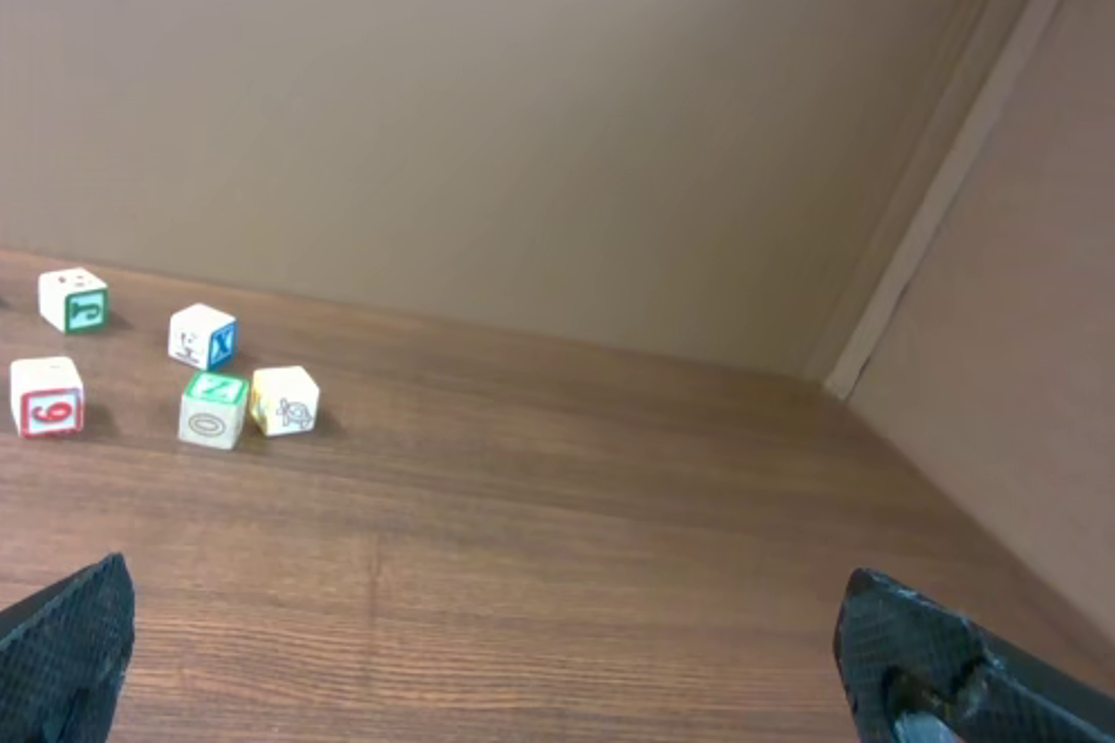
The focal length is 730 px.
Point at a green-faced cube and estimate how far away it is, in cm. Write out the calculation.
Location: (216, 393)
Edges: (206, 446), (220, 375)
Span in pixels = √((220 - 206)² + (446 - 375)²) = 72 px
Real span ≈ 4.0 cm
Distance = focal length × real span / span in pixels = 730 × 4.0 / 72 = 40.6 cm
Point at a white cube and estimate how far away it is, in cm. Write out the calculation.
Location: (286, 391)
Edges: (284, 369), (284, 434)
Span in pixels = 434 - 369 = 65 px
Real span ≈ 3.9 cm
Distance = focal length × real span / span in pixels = 730 × 3.9 / 65 = 43.8 cm
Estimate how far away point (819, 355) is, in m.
0.743
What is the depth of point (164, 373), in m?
0.463
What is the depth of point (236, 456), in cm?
40.6
